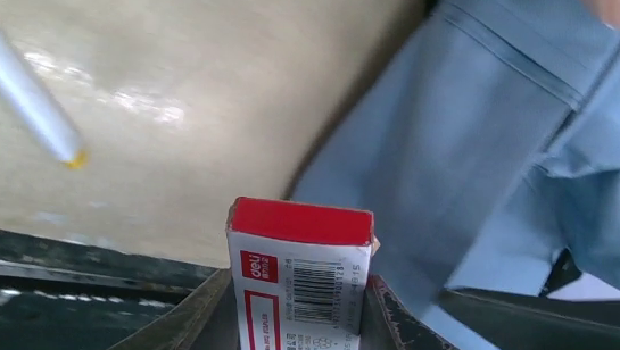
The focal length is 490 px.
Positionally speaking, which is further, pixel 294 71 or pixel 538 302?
pixel 294 71

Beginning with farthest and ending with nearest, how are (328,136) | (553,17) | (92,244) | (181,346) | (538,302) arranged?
(328,136), (92,244), (553,17), (538,302), (181,346)

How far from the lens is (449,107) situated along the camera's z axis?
0.208 m

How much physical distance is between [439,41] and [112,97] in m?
0.138

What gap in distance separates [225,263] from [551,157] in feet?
0.617

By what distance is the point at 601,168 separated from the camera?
0.222 meters

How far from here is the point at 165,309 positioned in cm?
28.5

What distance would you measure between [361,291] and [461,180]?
95 mm

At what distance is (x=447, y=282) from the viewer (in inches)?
8.27

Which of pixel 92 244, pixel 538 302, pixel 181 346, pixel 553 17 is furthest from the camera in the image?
pixel 92 244

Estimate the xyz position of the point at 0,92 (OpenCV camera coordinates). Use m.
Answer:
(-0.108, -0.029, 0.175)

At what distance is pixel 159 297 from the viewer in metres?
0.282

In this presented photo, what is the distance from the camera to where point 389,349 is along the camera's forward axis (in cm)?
8.5

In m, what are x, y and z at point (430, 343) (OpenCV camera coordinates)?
(0.022, 0.031, 0.087)

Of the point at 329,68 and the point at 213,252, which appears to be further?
the point at 213,252

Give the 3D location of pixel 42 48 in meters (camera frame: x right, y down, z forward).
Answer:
(-0.094, -0.044, 0.176)

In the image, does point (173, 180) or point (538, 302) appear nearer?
point (538, 302)

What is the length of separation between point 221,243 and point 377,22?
148mm

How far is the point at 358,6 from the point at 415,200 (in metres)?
0.096

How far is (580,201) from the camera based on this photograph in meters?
0.256

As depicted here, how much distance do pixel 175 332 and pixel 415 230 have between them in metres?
0.143

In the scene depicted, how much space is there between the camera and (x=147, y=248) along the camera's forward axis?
256 mm

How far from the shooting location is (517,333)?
0.171 meters
